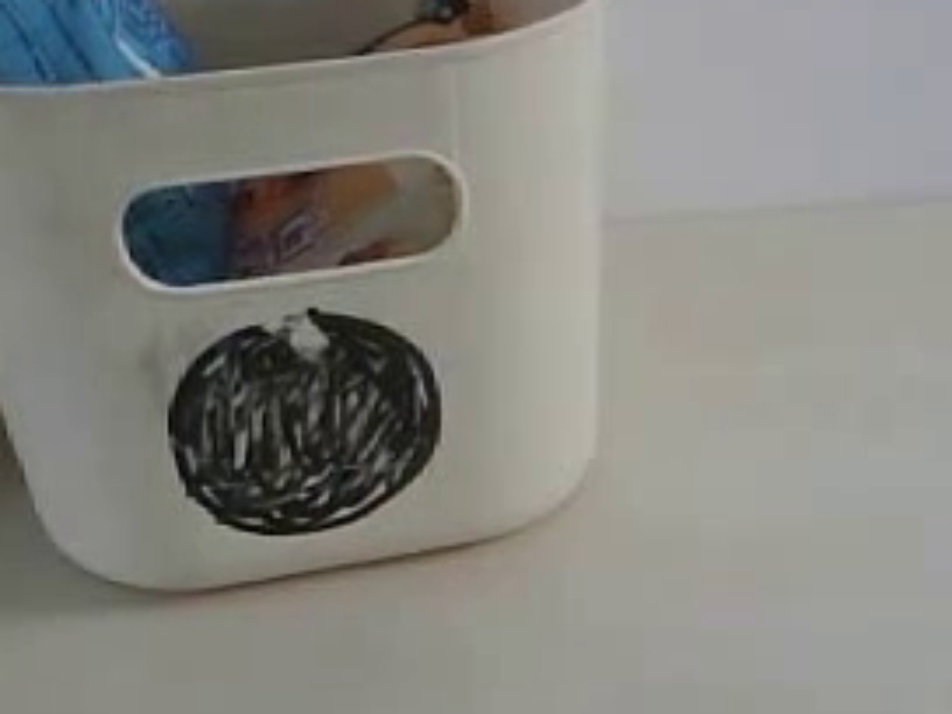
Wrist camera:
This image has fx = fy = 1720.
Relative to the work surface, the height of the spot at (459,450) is 3.5 cm.
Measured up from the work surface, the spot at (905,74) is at 5.1 cm.
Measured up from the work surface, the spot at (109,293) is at 9.5 cm.
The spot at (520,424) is 3.8 cm above the work surface.
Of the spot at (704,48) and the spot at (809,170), the spot at (704,48) is higher.
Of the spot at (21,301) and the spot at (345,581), the spot at (345,581) is lower.
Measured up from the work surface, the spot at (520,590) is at 0.0 cm.
